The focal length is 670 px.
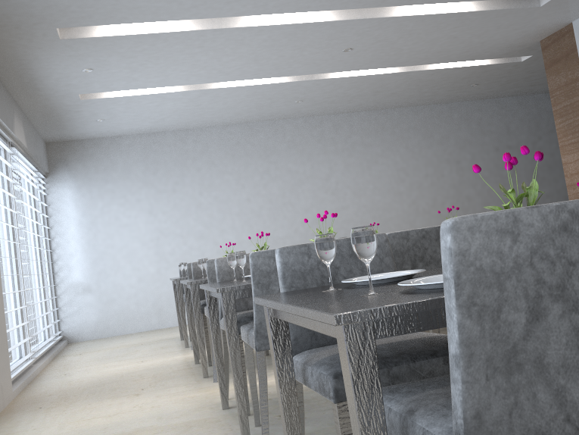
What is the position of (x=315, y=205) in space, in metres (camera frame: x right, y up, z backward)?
(0.34, 0.16, -9.01)

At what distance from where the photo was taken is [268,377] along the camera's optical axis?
4143 mm

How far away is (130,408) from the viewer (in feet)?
12.3

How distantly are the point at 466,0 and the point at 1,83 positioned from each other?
3.90 metres

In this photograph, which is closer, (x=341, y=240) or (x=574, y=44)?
(x=341, y=240)

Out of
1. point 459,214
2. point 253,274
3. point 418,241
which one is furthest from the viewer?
point 459,214

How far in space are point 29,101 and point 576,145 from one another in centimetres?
530

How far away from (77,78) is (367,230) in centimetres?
505

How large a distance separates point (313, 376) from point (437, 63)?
19.7 ft

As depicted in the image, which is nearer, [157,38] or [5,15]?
[5,15]

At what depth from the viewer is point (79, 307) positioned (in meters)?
8.25

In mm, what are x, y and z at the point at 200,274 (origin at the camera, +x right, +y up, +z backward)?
(-705, -453, -5332)

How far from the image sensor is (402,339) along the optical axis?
72.4 inches

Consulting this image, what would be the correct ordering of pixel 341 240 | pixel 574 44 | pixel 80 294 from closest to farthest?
pixel 341 240 < pixel 574 44 < pixel 80 294

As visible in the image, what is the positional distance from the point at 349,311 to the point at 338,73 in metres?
6.30

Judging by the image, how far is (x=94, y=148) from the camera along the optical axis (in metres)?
8.44

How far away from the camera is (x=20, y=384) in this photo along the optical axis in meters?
4.94

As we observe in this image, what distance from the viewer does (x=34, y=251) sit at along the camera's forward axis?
7454 millimetres

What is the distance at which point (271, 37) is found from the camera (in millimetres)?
5476

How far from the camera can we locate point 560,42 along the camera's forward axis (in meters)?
6.55

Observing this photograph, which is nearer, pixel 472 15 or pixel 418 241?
pixel 418 241

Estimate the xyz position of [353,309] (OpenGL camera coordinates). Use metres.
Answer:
(0.11, -0.15, -1.12)

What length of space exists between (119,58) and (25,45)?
32.1 inches
